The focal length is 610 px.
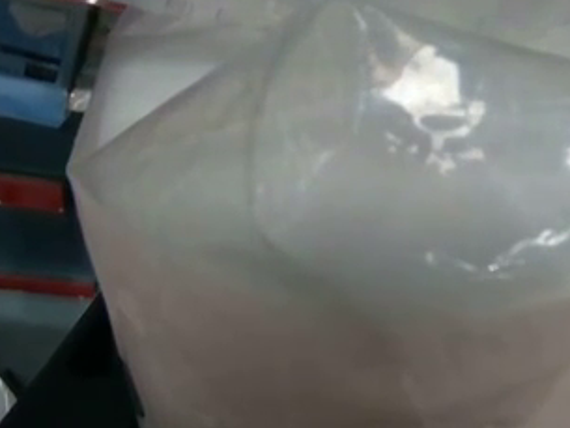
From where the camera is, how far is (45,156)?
66.7cm

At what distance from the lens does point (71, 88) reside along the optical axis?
0.648m

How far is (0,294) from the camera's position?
1.038 meters

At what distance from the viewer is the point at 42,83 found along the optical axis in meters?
0.642
